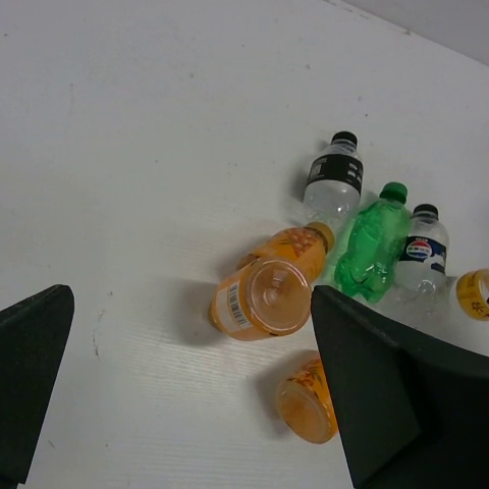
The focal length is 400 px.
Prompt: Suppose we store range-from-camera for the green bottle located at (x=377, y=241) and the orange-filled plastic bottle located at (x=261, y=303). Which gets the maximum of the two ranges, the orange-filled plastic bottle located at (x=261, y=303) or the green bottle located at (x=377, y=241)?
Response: the green bottle

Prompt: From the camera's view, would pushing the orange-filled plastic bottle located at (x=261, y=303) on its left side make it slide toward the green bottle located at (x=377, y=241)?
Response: yes

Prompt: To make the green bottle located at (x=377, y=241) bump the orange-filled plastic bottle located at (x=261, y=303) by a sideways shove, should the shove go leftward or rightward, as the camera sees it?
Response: leftward

